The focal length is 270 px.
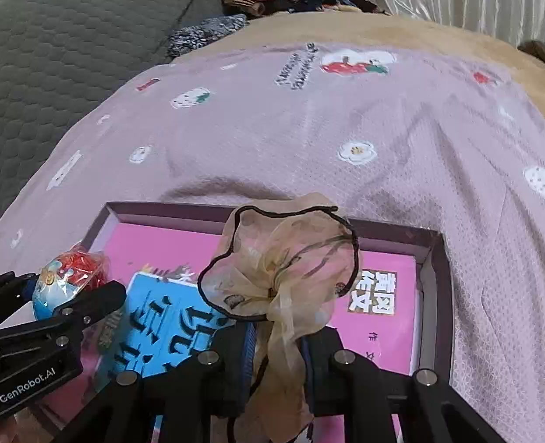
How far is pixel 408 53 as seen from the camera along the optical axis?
43.5 cm

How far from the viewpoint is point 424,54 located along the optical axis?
0.43 meters

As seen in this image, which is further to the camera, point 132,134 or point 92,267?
point 132,134

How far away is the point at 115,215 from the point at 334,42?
1.883 feet

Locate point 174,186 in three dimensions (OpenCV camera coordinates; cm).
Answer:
(-10.3, -3.7, 26.8)

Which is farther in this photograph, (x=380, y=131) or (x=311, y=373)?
(x=380, y=131)

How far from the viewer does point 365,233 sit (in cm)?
18.3

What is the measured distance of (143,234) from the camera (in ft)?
0.80

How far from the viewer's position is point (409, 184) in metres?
0.21

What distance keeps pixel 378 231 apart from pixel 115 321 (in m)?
0.22

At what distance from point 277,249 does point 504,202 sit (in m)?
0.23

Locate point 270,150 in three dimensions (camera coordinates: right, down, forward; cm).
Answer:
(-0.2, -7.3, 27.0)

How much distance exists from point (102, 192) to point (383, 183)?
1.080ft

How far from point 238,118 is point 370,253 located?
9.50 inches

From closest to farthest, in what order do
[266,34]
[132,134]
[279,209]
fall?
[279,209] → [132,134] → [266,34]

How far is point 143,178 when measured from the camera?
29.4cm

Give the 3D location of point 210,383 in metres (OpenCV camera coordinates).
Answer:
(-0.018, 0.047, 0.067)

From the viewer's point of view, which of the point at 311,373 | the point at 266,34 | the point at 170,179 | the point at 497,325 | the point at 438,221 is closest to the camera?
the point at 311,373

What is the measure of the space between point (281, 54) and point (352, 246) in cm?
54.8

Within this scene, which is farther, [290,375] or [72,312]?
[72,312]

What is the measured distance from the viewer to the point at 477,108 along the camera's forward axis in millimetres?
271

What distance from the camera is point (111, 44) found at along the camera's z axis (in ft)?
2.05

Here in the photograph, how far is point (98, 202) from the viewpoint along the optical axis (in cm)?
29.2
